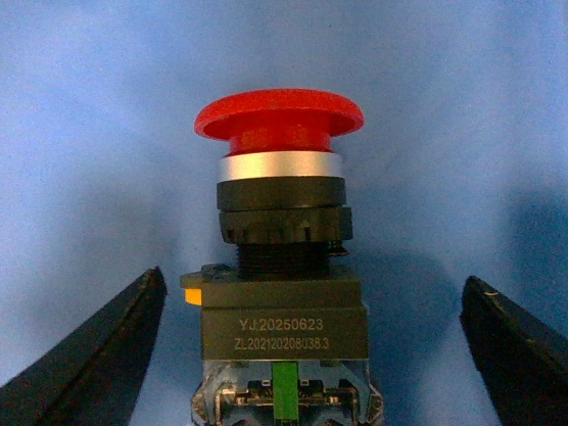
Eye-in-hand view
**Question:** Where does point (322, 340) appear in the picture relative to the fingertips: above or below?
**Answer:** Point (322, 340) appears below the fingertips in the picture.

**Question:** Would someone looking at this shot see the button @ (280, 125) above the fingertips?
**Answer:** Yes.

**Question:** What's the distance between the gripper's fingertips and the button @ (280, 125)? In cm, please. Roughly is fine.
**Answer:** It's 4 cm.

